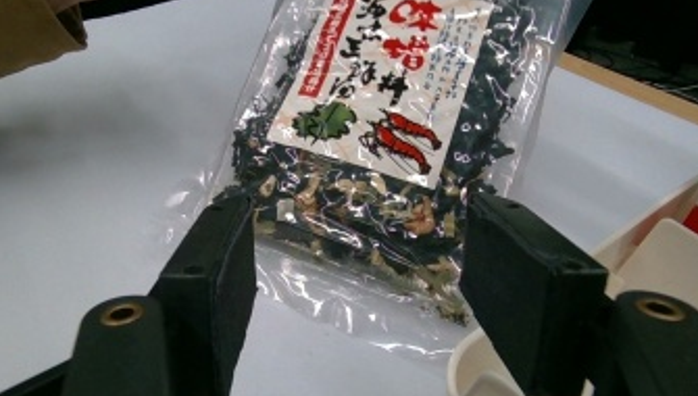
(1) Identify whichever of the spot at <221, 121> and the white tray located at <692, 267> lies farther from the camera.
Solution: The spot at <221, 121>
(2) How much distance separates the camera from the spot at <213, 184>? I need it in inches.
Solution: About 11.9 inches
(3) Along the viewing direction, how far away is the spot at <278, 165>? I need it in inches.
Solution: About 10.7 inches
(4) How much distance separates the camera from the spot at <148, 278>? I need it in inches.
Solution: About 10.0 inches
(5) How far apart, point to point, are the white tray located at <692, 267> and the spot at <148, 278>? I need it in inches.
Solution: About 10.6 inches
